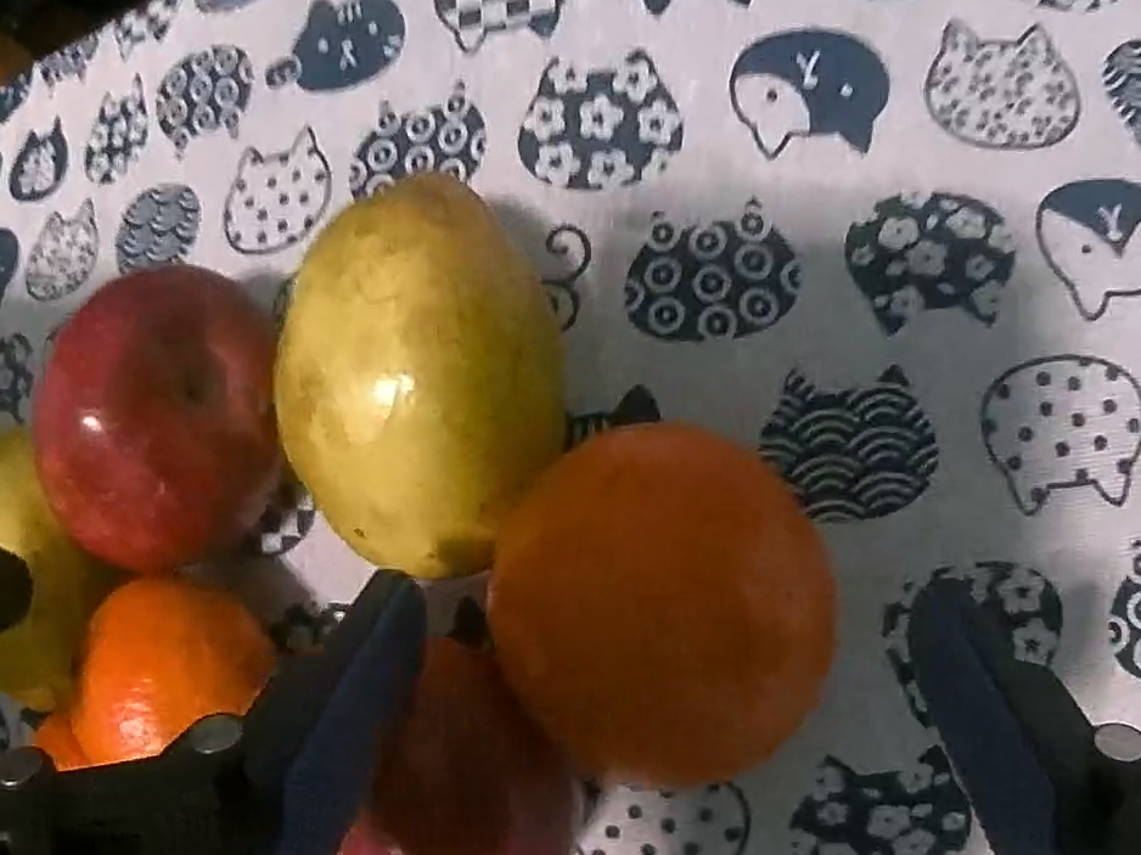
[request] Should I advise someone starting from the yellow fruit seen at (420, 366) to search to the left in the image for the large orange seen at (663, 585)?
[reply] No
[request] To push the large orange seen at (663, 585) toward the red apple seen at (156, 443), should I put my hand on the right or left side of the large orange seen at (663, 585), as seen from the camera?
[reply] Right
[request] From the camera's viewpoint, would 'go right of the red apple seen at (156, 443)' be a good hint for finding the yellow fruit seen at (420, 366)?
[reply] Yes
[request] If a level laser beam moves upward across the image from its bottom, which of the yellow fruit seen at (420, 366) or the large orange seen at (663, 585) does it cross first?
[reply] The large orange
